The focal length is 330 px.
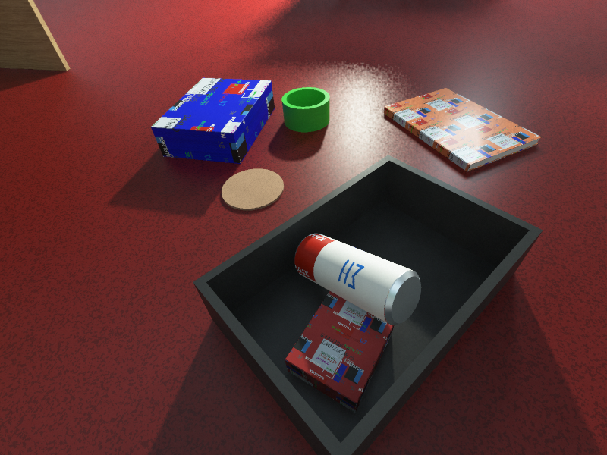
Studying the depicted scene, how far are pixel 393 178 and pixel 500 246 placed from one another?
15.5cm

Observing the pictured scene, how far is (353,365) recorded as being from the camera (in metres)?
0.30

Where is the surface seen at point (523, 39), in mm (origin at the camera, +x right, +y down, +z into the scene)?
(611, -522, 925)

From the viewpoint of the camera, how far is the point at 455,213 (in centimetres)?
40.7

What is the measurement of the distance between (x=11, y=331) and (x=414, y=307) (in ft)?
1.47

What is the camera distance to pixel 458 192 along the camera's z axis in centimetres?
39.2

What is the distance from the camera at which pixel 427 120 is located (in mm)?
627

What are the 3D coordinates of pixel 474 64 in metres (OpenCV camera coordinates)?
(0.425, -0.405, 0.827)

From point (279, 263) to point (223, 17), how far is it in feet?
4.08

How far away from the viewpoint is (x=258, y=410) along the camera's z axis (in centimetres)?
31.1

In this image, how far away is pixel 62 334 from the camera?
1.241ft

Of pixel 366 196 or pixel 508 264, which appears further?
pixel 366 196

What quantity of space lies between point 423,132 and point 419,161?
0.07 metres

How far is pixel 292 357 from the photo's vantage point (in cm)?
31.2

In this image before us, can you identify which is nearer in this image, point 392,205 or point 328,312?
point 328,312

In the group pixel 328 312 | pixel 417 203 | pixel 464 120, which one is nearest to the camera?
pixel 328 312

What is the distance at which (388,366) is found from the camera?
1.078ft
